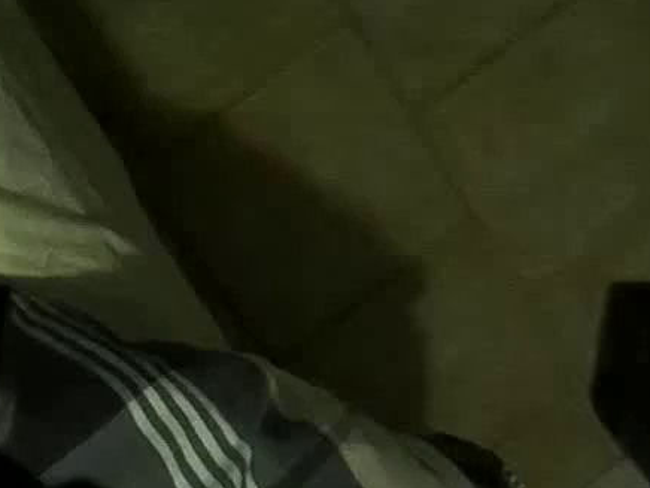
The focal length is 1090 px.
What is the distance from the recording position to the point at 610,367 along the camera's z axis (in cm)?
17.0

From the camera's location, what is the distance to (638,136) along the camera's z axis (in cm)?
149.3

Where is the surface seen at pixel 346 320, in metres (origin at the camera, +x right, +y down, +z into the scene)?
(0.023, 0.095, 1.425)

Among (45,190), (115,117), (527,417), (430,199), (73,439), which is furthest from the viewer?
(527,417)

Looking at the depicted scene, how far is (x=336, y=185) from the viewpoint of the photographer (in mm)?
1344

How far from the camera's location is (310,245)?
1.364 metres

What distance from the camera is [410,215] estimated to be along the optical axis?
1.403 metres

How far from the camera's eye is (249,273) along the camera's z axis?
4.414ft

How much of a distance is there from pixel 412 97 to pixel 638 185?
1.186ft

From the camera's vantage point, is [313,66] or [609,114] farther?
[609,114]

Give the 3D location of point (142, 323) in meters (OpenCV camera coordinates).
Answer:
(-0.095, 0.042, 0.569)

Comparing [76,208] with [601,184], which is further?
[601,184]

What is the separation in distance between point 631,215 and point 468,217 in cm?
23.8

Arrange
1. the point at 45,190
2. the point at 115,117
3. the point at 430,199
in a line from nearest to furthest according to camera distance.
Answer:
the point at 45,190 → the point at 115,117 → the point at 430,199

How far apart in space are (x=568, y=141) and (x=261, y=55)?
43.2 centimetres

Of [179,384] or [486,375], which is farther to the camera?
[486,375]

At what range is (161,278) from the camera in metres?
0.583

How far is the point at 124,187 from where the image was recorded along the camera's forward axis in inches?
24.85

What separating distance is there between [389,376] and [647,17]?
54.9 cm

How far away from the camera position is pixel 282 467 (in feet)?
1.685

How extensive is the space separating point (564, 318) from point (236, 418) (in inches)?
43.77

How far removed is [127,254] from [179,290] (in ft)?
0.164

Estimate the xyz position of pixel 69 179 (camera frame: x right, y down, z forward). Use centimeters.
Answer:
(-13.0, -3.2, 54.8)
